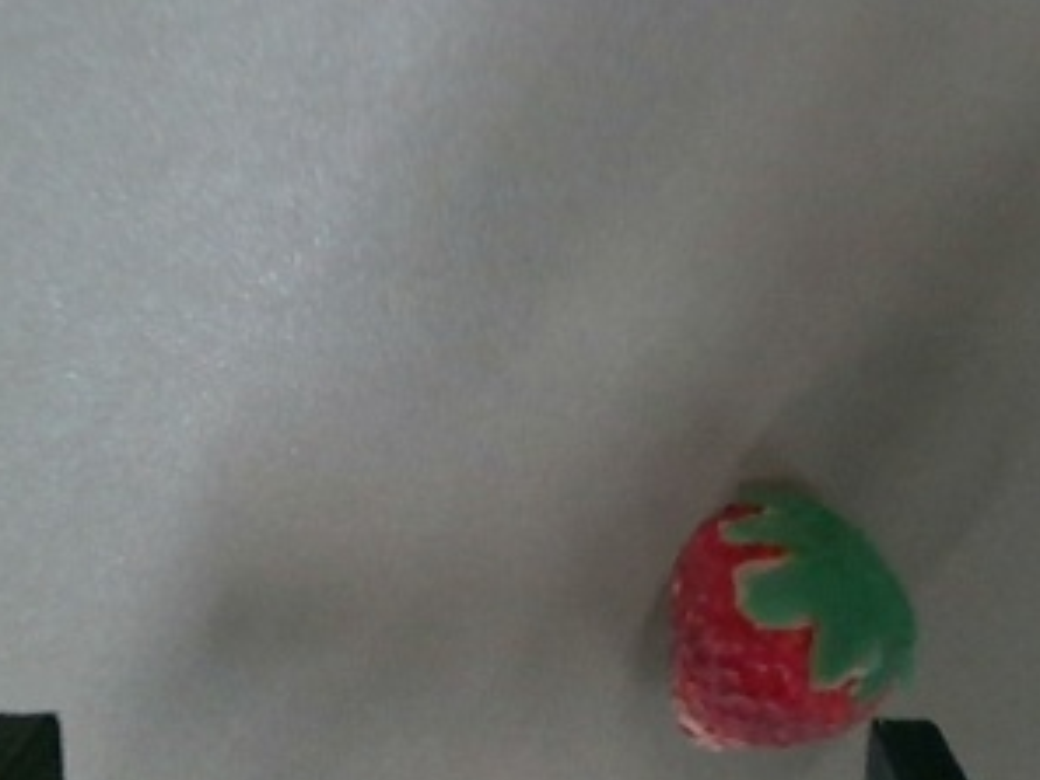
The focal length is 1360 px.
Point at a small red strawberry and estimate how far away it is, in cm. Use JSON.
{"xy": [796, 624], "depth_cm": 16.1}
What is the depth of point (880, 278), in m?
0.18
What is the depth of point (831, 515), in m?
0.18
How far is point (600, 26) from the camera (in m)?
0.18
